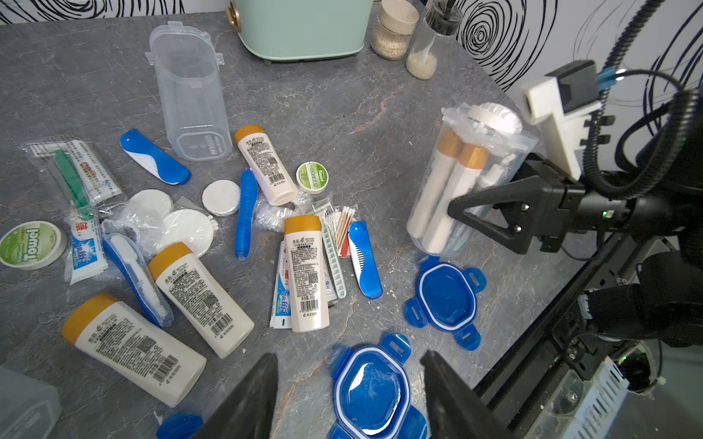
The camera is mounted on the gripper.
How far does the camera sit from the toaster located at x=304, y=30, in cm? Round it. Depth: 40 centimetres.
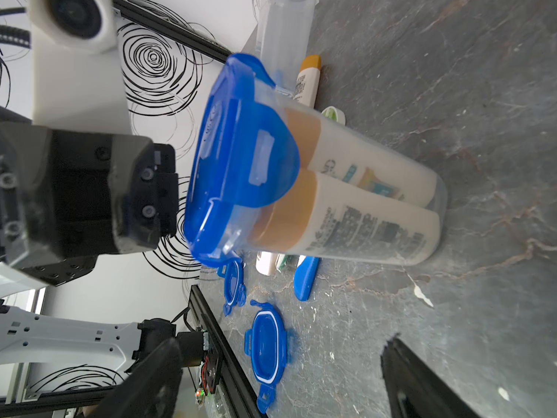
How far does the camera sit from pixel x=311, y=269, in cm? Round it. Depth: 26 centimetres.
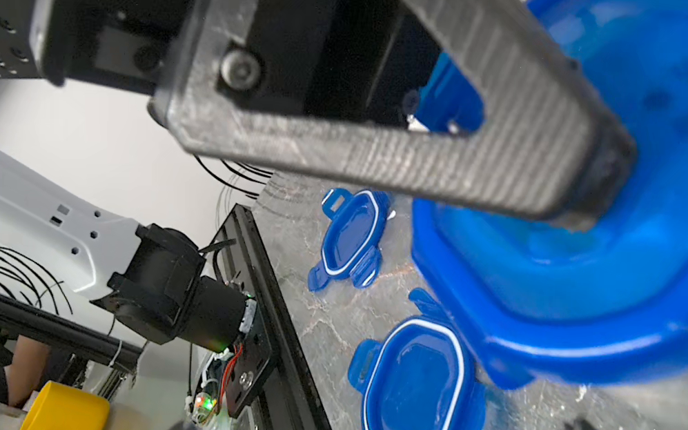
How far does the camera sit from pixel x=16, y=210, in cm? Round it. Depth: 38 centimetres.
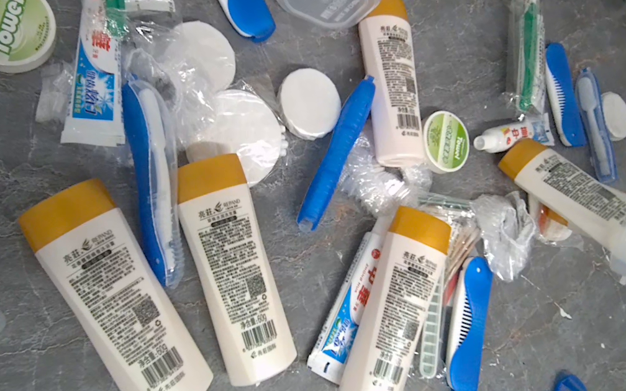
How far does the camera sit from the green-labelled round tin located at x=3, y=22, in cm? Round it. Depth: 21 centimetres.
